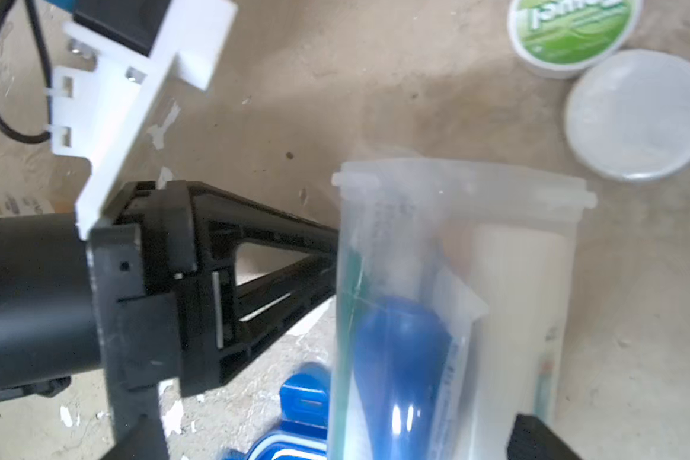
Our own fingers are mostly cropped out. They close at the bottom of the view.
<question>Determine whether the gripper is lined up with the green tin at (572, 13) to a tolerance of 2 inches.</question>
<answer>No.</answer>
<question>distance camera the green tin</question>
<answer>6.3 inches.</answer>
